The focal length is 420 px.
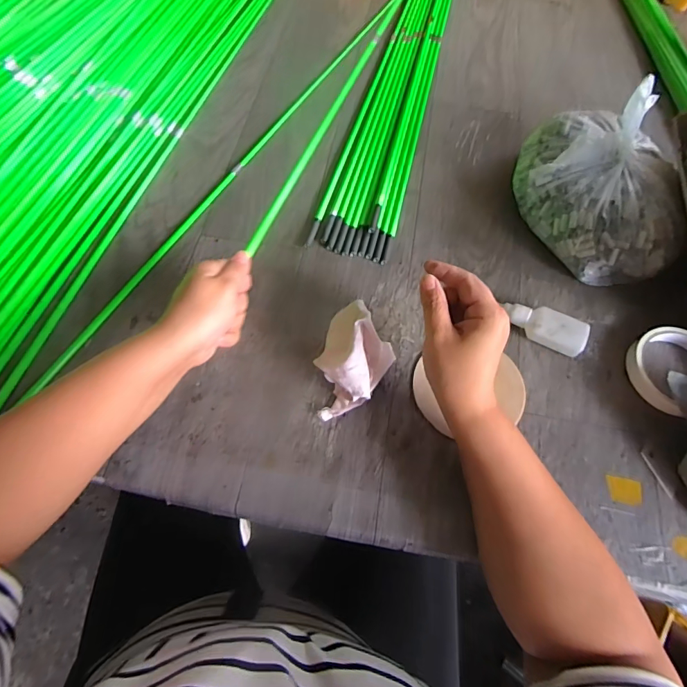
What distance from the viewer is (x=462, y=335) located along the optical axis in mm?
319

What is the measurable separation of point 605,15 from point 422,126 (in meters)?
0.404

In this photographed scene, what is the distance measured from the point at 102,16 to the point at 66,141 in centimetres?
25.9

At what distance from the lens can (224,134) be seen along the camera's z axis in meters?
0.560

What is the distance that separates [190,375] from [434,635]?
0.389m

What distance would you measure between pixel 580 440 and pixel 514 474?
12.4cm

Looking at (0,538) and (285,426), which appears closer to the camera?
(0,538)

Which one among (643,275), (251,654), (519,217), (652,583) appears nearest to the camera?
(251,654)

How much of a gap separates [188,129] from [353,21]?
34.4 cm

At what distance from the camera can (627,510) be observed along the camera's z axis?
36.1 cm

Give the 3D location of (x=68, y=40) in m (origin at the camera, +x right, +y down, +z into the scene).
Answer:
(-0.395, -0.435, 0.603)

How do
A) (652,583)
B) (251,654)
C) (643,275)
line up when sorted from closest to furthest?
(251,654) → (652,583) → (643,275)

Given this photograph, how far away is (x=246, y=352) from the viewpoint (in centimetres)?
42.9

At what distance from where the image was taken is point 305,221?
49.9cm

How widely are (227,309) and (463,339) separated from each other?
0.633 feet

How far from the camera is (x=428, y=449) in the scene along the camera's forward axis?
387 mm

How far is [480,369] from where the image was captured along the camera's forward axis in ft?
1.042

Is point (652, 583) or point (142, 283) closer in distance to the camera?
point (652, 583)

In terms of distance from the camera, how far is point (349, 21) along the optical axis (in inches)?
26.72

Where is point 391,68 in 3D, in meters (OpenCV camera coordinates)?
(0.071, -0.404, 0.618)

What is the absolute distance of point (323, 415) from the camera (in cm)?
39.6

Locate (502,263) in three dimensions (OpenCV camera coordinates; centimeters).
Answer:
(18.1, -9.1, 47.9)
